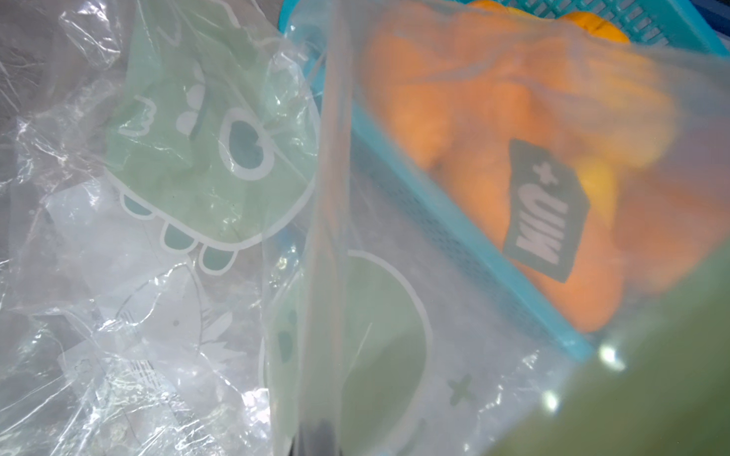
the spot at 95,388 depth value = 20.3cm
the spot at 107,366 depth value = 20.7cm
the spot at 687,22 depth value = 30.2cm
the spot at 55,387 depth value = 19.5cm
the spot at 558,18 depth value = 33.8cm
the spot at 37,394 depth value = 19.1cm
